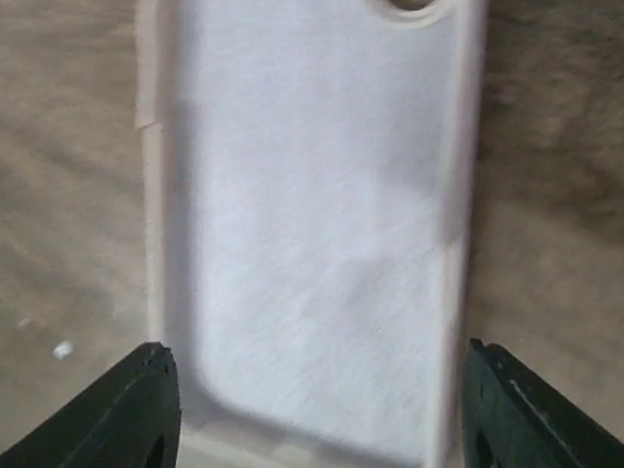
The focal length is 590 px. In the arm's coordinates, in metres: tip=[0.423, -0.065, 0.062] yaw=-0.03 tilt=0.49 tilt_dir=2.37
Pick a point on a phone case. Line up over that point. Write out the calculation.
Phone case: pixel (315, 137)
Where the gripper would land: (388, 298)
Gap right in the picture ≈ -0.018 m
Gap up in the picture ≈ 0.036 m
Picture right, in the arm's axes = (cos(yaw), sin(yaw)) = (cos(-0.03), sin(-0.03)) = (1.000, -0.030)
Picture up, in the arm's axes = (-sin(yaw), cos(yaw)) = (0.030, 1.000)
Move = gap right * picture right + gap up * picture up = -0.018 * (1.000, -0.030) + 0.036 * (0.030, 1.000) = (-0.017, 0.037) m
Target = tip + move = (0.423, -0.065) + (-0.017, 0.037) = (0.406, -0.028) m
Length of the move = sqrt((-0.017)^2 + 0.037^2) = 0.041 m
Lined up before the move (within 0.02 m)? 0.041 >= 0.02, so no
